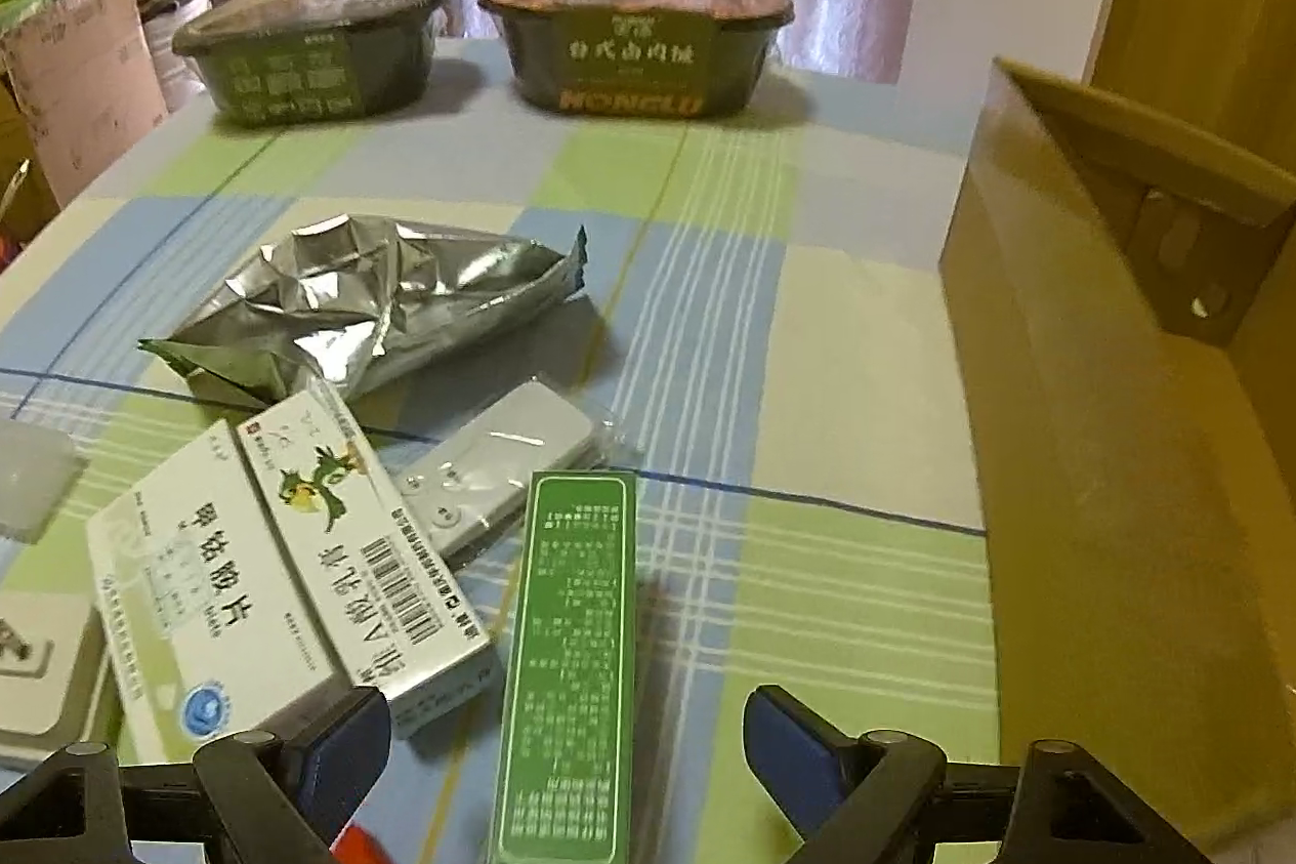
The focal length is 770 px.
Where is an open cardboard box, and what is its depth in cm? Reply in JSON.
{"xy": [1144, 462], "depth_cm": 14.5}
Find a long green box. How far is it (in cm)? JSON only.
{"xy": [571, 677], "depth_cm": 17.9}
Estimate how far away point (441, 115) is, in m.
0.476
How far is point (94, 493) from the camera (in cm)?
28.8
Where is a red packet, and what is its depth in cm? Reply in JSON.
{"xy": [369, 862], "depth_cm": 19.0}
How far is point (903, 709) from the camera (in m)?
0.222
